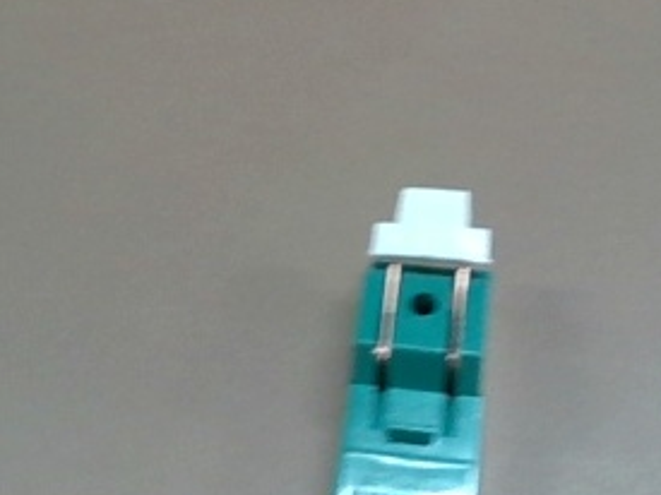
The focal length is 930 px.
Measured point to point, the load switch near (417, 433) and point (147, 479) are 0.10 metres apart.
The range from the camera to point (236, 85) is 0.41 metres.
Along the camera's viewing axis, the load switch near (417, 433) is 0.28 metres out.
